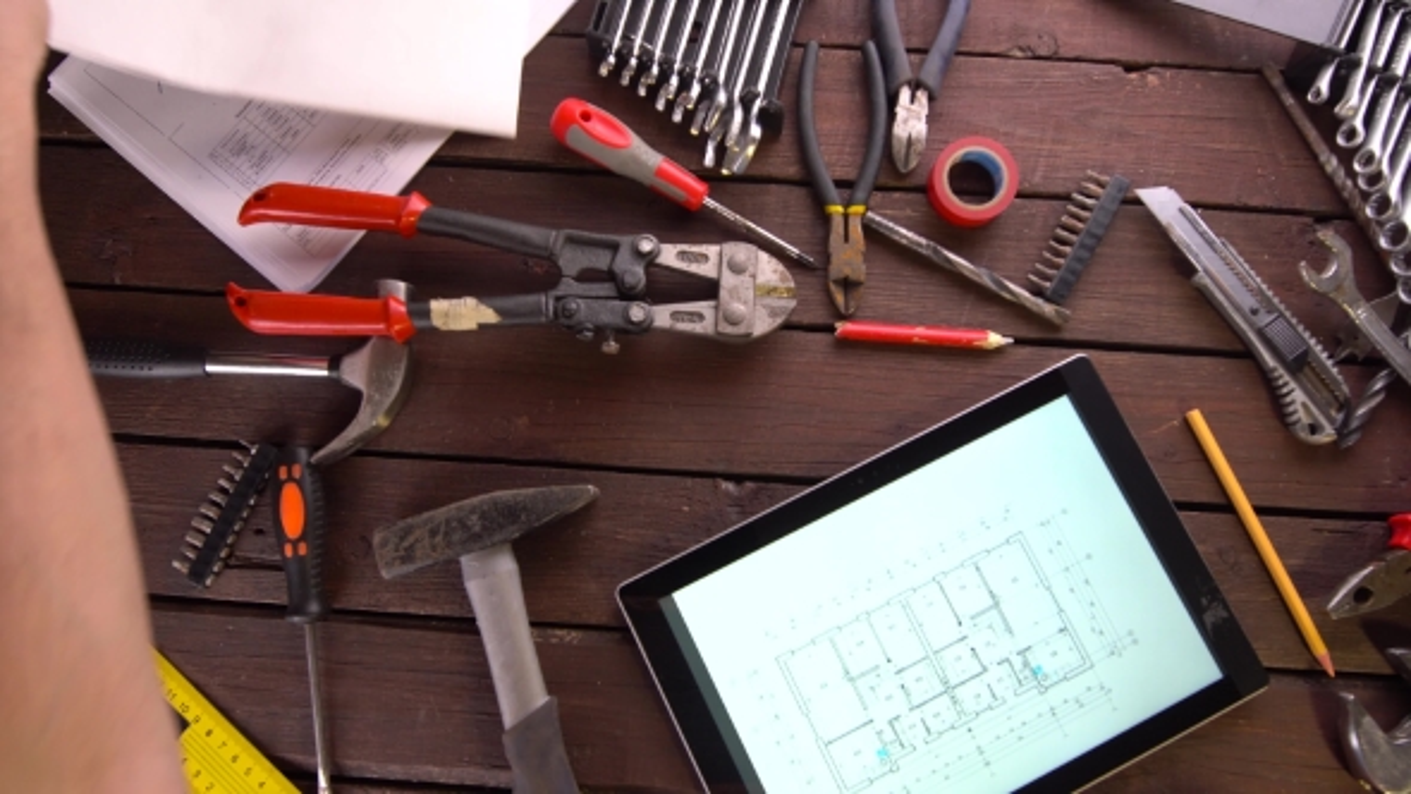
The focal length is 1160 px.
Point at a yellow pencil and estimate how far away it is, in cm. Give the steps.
Position in the image: (1259, 539)
Edge pixels: (1192, 412), (1330, 675)
Size in the image = √((1330 - 1192)² + (675 - 412)²) = 297 px
Actual size ≈ 17.0 cm
Distance from the camera = focal length × actual size / size in the image = 1160 × 17.0 / 297 = 66.4 cm
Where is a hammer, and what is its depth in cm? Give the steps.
Position in the image: (345, 369)
Edge pixels: (89, 355), (407, 386)
Size in the image = √((407 - 89)² + (386 - 355)²) = 320 px
Actual size ≈ 17.9 cm
Distance from the camera = focal length × actual size / size in the image = 1160 × 17.9 / 320 = 64.9 cm
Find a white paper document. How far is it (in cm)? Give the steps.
Position in the image: (242, 159)
Edge pixels: (51, 92), (395, 192)
Size in the image = √((395 - 51)² + (192 - 92)²) = 358 px
Actual size ≈ 21.0 cm
Distance from the camera = focal length × actual size / size in the image = 1160 × 21.0 / 358 = 68.0 cm
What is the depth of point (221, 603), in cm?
67.0
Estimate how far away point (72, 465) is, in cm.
44.4
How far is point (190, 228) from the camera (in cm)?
68.8
